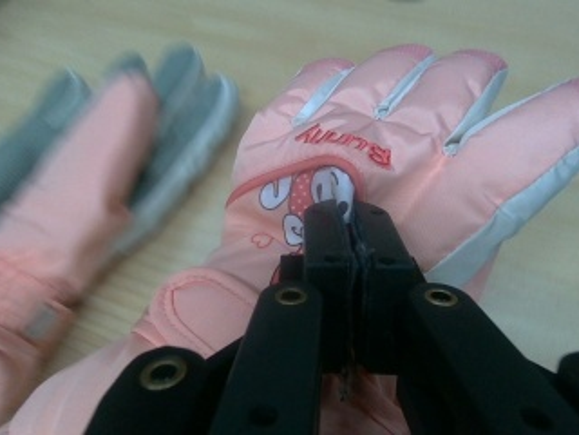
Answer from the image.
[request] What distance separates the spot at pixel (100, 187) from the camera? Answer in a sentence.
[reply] The distance between the lens and the spot at pixel (100, 187) is 0.170 meters.
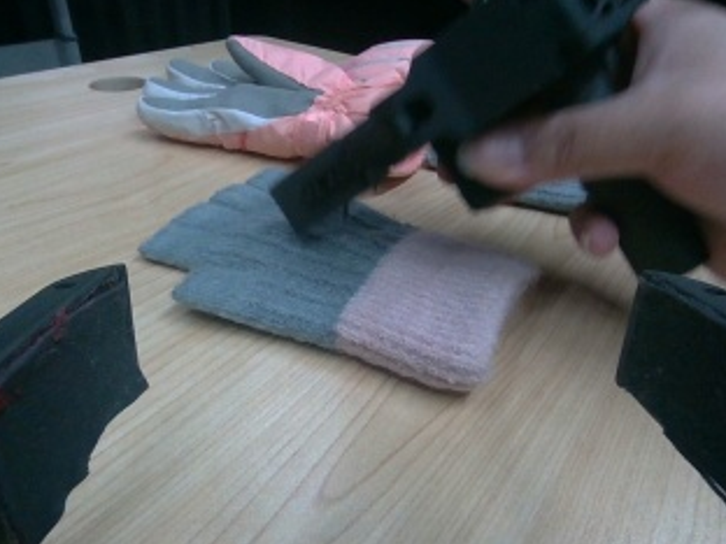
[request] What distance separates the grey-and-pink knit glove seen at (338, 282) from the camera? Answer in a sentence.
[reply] The distance between the lens and the grey-and-pink knit glove seen at (338, 282) is 0.193 meters.
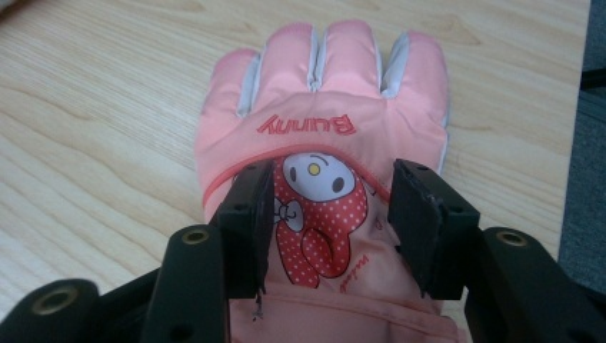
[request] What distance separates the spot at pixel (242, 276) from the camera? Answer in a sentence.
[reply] The distance between the lens and the spot at pixel (242, 276) is 0.074 meters.
